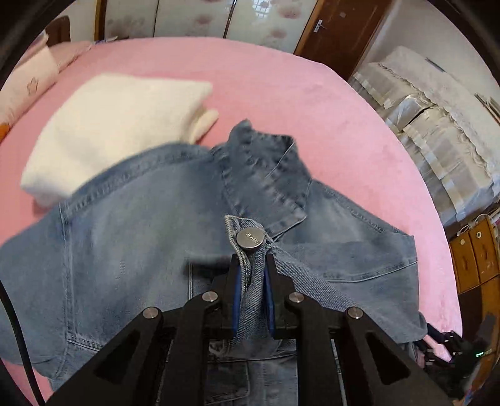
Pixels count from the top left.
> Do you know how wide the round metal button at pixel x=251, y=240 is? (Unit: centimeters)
About 1.8 centimeters.
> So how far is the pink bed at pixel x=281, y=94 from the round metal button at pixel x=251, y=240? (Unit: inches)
About 19.8 inches.
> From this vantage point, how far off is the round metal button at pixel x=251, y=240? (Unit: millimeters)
About 117 millimeters.
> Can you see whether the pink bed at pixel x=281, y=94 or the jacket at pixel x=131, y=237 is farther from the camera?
The pink bed.
